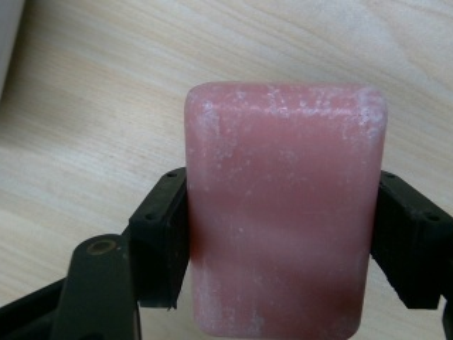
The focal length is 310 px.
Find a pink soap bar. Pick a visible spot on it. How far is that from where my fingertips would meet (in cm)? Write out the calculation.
Where the fingertips would meet: pixel (274, 187), depth ≈ 11.2 cm
Pink soap bar: pixel (285, 139), depth ≈ 6.7 cm
Ahead = object depth − fingertip depth = 6.7 − 11.2 = -4.5 cm
Right of the fingertips ≈ -0.1 cm
Down from the fingertips ≈ -1.3 cm
Total distance = √(ahead² + right² + down²) = √((-4.5)² + (-0.1)² + (-1.3)²) = 4.7 cm
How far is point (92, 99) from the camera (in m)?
0.150
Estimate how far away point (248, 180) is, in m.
0.070
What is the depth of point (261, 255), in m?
0.074
